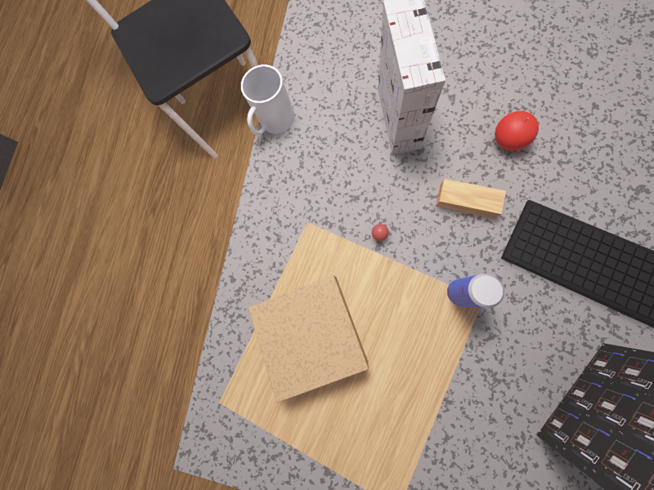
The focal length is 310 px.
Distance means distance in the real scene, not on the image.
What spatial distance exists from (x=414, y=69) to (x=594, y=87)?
1.534 ft

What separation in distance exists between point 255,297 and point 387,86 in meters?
0.495

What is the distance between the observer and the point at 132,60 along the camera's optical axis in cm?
115.2

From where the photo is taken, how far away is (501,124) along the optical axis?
60.1 centimetres

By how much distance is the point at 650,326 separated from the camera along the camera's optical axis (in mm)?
551

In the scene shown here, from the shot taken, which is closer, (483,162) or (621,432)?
(621,432)

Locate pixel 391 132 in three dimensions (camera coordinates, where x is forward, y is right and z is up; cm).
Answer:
(62.3, 13.2, 22.8)

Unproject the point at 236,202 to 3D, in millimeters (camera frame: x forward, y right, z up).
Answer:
(1499, -442, 206)

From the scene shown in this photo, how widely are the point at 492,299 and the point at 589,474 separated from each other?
25.7cm

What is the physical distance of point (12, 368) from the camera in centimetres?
148.3

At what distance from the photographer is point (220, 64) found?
1117 mm

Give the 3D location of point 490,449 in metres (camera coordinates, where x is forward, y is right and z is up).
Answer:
(0.549, 0.292, -0.366)

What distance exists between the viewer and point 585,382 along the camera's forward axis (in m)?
0.530

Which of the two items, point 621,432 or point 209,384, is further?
point 209,384

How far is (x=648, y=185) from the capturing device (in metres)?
0.596

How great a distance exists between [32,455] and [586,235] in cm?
223.0

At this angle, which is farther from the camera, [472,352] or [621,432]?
[472,352]

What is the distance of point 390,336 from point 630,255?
1.527ft

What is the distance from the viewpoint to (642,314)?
543 millimetres

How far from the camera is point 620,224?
59.0 centimetres

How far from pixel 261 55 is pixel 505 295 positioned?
5.483ft
